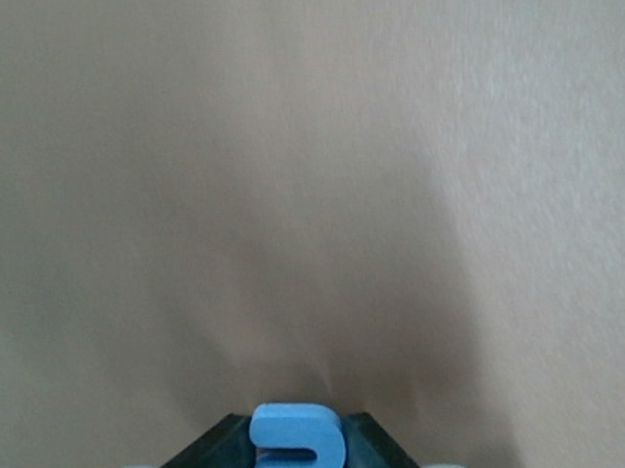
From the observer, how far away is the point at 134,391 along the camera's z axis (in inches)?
6.38

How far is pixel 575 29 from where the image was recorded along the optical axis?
142mm

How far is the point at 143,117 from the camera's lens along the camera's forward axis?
16.0 centimetres

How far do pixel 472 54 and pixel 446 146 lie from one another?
0.97 inches

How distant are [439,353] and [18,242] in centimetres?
12.1

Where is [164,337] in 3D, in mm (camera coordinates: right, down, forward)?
(-40, 28, 160)

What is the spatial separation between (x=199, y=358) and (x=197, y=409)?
0.014 metres

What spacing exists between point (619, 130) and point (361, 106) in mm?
65

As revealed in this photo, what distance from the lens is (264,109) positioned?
6.08 inches

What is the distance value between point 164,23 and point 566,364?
0.139 metres

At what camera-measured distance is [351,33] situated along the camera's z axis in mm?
150

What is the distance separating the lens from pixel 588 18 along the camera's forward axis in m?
0.141

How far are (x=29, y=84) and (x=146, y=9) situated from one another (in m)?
0.040

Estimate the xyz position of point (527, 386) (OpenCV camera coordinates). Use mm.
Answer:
(55, 39, 146)

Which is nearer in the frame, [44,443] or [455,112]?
[455,112]

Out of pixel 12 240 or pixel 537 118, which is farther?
pixel 12 240

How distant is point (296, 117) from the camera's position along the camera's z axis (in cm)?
15.3

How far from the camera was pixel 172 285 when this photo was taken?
0.160 m

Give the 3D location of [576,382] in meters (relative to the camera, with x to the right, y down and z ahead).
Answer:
(0.067, 0.037, 0.144)

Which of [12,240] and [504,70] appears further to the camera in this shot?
[12,240]

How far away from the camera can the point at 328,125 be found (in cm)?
15.2
